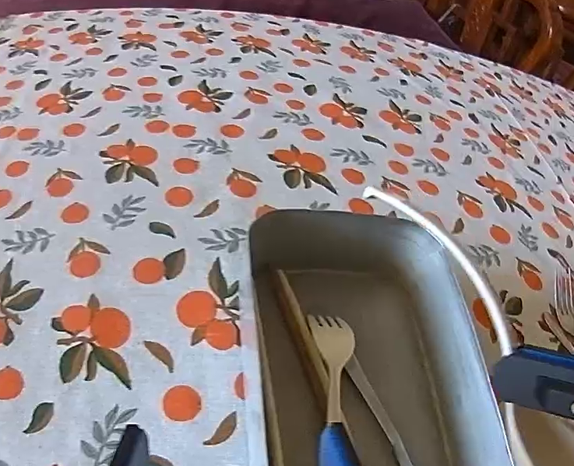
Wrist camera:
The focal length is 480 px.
For this image, determine the depth of the surface at column 35, row 318.
A. 25.5 centimeters
B. 44.6 centimeters
=> A
which is deeper the surface at column 501, row 386 or the surface at column 140, row 336
A. the surface at column 140, row 336
B. the surface at column 501, row 386
=> A
For the surface at column 104, row 47 and the surface at column 563, row 79, whose distance to the camera is larger?
A. the surface at column 563, row 79
B. the surface at column 104, row 47
=> A
How far off is the surface at column 315, row 369 from whoever took this picture?
A. 26.1 centimeters
B. 46.5 centimeters
=> A
For this image, determine the depth of the surface at column 175, row 352.
A. 55.9 centimeters
B. 25.9 centimeters
=> B
